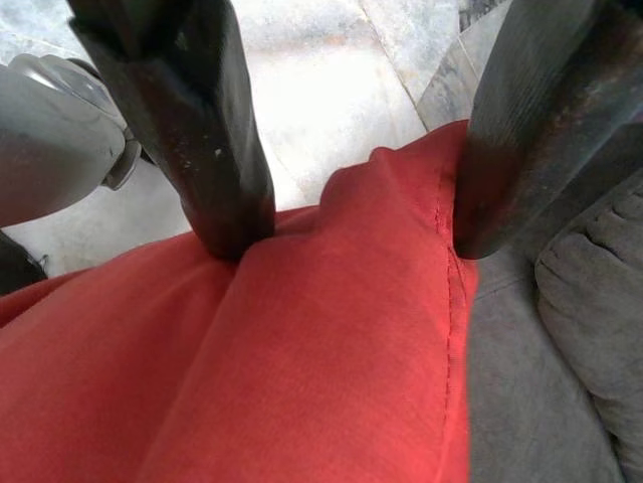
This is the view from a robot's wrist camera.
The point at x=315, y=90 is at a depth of 66cm.
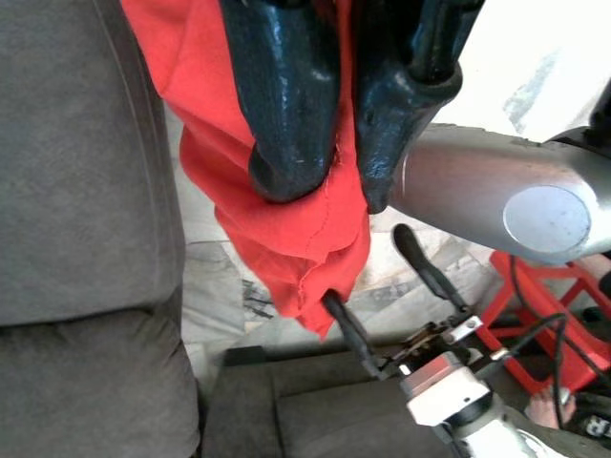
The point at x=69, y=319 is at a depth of 51cm.
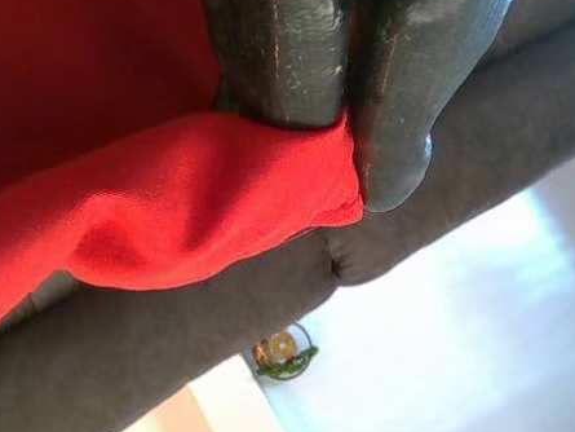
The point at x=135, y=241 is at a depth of 6cm.
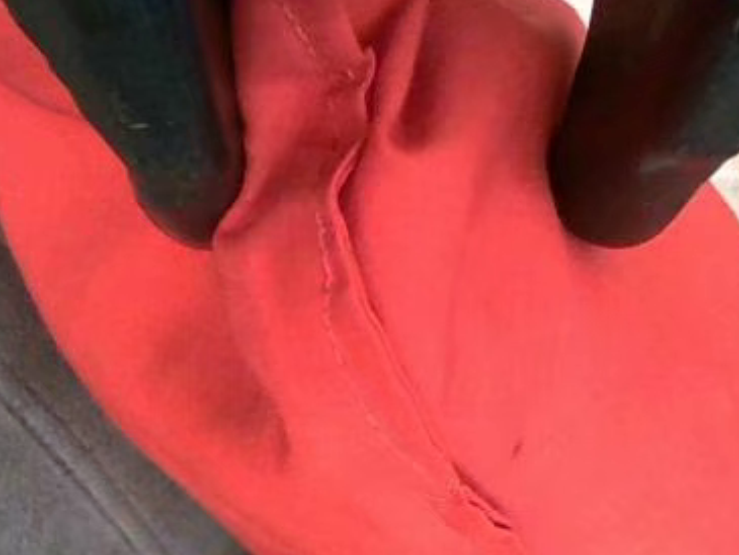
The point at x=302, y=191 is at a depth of 7cm.
